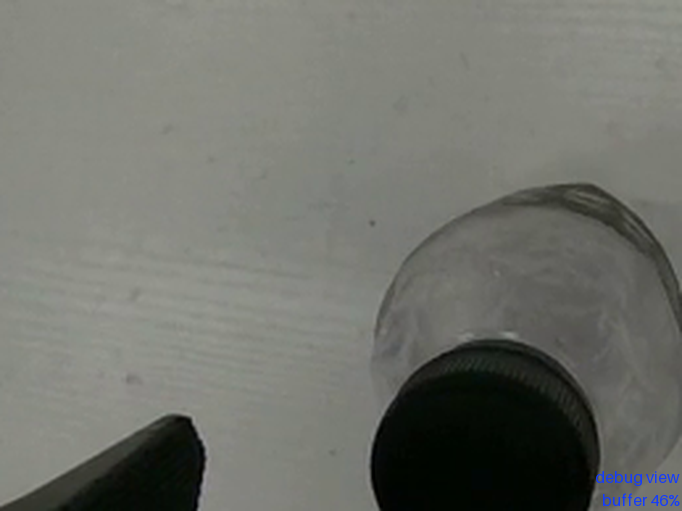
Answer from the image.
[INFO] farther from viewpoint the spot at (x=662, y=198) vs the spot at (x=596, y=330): The spot at (x=662, y=198).
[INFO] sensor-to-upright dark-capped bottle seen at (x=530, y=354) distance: 149 mm.
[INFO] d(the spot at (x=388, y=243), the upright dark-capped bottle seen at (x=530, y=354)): 133 mm.
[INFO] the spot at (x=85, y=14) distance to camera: 296 mm.
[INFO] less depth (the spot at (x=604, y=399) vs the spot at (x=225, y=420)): The spot at (x=604, y=399).
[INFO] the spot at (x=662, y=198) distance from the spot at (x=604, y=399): 112 mm.
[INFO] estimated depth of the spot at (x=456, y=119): 270 mm.
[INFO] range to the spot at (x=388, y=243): 280 mm.
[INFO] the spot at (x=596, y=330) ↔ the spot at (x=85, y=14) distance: 188 mm.
